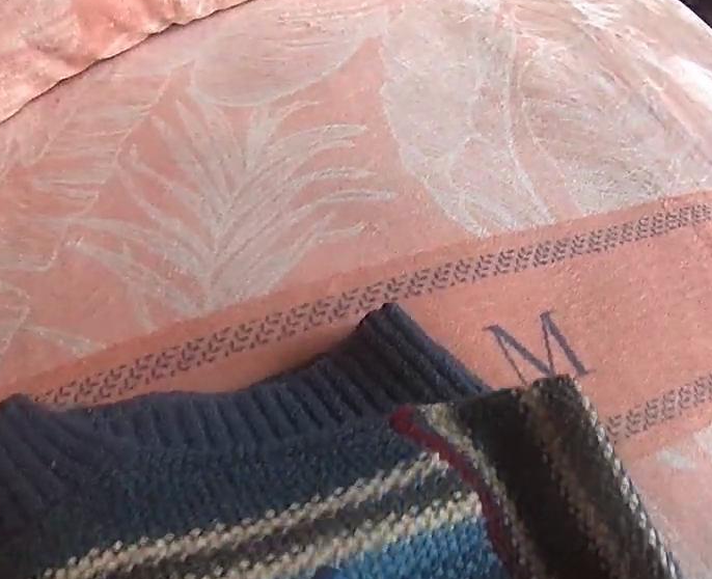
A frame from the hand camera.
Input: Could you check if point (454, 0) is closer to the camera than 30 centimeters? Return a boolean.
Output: False
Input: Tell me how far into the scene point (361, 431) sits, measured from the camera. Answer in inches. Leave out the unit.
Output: 8.6
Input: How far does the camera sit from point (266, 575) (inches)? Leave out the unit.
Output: 6.8
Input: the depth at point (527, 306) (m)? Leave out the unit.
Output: 0.319
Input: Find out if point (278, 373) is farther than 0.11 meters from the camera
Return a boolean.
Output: True
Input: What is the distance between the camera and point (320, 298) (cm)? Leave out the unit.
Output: 30.7
